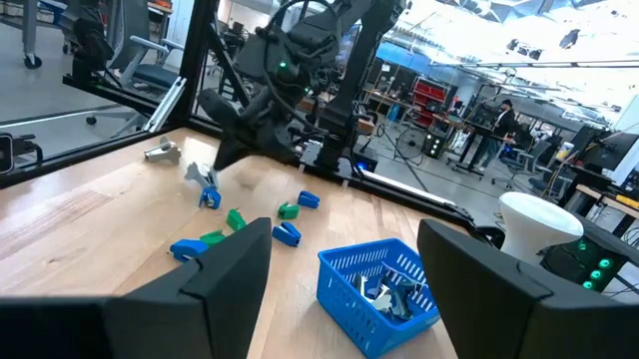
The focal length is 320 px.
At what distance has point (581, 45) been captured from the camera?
412.9 cm

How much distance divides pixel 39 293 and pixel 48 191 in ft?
0.563

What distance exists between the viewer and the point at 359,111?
722 mm

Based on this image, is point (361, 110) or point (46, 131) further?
point (46, 131)

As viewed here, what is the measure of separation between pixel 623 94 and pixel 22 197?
5.632 meters

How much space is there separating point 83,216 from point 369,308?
0.327 meters

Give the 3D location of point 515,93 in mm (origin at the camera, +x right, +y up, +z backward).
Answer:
(2697, 1185, -4398)

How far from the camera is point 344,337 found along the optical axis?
1.086 feet

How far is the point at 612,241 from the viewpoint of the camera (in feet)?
8.768

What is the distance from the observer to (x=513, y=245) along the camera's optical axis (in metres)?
0.415

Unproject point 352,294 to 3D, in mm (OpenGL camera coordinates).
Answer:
(34, -112, -316)

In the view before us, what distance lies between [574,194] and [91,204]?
4.223 metres

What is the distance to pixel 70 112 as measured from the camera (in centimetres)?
260.6

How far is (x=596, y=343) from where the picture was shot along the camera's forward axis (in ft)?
0.153

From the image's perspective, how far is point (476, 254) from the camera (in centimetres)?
7.7

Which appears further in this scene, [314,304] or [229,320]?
[314,304]

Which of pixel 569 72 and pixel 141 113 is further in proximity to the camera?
pixel 569 72

